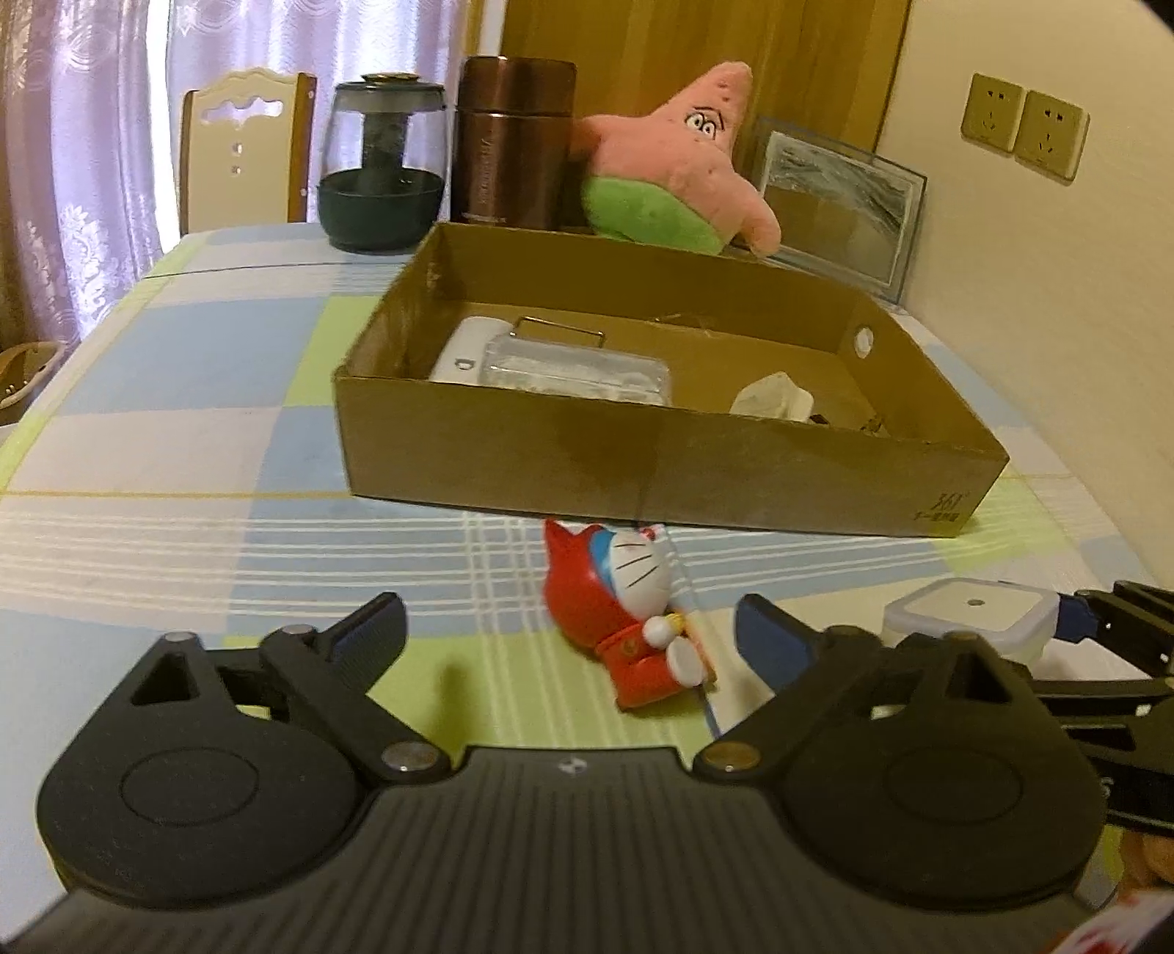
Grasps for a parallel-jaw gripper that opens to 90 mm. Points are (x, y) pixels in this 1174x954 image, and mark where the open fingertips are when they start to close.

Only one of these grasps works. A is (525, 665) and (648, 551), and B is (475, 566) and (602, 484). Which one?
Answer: A

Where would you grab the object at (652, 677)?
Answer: [[514, 577], [731, 674]]

